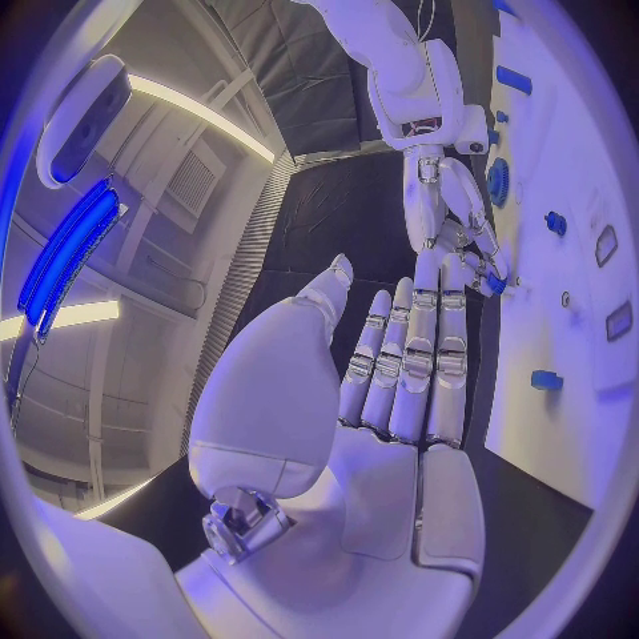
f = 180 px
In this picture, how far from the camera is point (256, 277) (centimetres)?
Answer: 130
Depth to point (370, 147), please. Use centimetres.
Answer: 102
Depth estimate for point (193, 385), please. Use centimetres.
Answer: 144
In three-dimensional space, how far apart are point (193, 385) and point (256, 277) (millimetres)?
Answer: 1068
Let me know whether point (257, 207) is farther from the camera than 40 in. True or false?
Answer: True
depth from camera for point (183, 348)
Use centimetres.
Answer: 149
